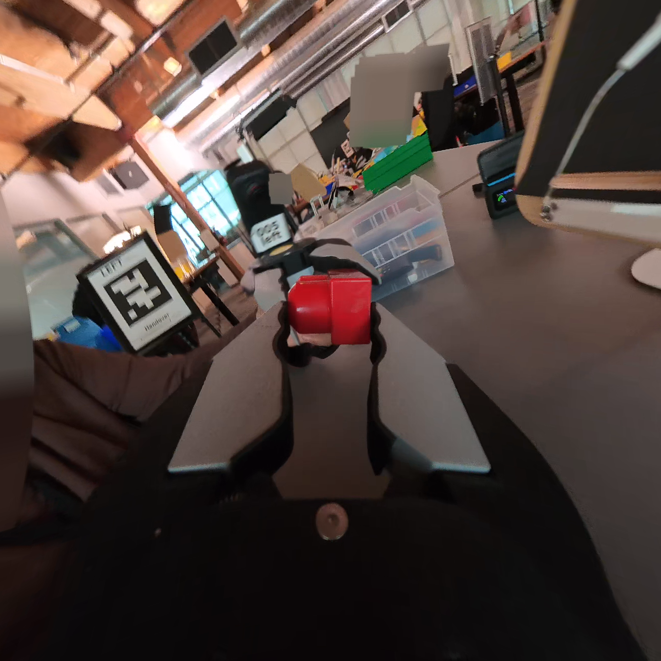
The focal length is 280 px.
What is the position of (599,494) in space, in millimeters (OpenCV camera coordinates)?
(134, 82, 139)

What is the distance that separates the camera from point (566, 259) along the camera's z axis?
0.914 feet

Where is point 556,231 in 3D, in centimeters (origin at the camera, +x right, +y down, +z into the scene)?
(26.2, -11.5, 32.1)

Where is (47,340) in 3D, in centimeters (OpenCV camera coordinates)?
(-43.3, 1.6, 42.4)

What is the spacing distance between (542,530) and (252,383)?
0.243ft

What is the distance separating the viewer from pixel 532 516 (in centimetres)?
5.4

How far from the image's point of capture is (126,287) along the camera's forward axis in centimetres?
82.3

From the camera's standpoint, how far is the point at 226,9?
3.60 m

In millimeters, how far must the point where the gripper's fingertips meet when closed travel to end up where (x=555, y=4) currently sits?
2924

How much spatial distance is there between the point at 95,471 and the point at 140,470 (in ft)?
1.47

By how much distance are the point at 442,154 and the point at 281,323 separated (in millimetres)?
1268

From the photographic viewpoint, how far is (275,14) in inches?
131.70

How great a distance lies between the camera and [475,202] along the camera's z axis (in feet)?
1.72

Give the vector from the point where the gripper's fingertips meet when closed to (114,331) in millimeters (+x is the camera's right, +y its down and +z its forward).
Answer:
(-636, 16, 664)

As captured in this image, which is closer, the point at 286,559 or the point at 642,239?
the point at 286,559

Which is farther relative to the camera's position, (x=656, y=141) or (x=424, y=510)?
(x=656, y=141)

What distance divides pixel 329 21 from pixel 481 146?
6.00 meters

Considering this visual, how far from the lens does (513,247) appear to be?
34.4cm

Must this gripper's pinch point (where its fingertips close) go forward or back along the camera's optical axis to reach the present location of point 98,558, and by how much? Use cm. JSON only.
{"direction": "back", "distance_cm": 10.5}

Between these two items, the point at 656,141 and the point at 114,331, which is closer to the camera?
the point at 656,141

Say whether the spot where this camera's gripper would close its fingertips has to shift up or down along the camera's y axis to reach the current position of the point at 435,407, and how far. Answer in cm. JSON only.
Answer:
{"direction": "down", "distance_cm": 3.5}

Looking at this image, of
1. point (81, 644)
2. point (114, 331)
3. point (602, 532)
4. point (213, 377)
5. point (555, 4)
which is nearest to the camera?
point (81, 644)

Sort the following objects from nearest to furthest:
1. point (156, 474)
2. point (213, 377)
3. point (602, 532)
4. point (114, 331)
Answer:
point (156, 474) < point (213, 377) < point (602, 532) < point (114, 331)

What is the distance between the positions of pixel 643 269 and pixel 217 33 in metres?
4.88

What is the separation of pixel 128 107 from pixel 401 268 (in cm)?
563.0

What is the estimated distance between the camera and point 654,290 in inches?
8.06

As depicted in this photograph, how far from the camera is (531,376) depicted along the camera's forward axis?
0.672 feet
